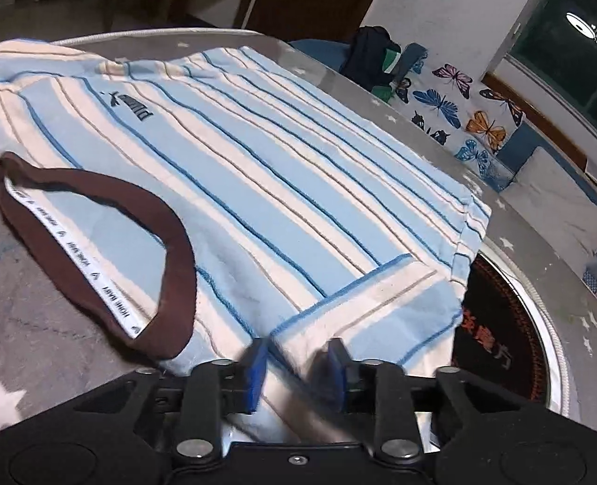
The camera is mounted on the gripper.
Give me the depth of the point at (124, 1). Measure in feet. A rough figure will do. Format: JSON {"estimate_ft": 7}
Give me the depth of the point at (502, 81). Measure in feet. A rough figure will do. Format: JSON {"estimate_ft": 6}
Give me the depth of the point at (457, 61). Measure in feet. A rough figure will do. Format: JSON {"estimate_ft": 5}
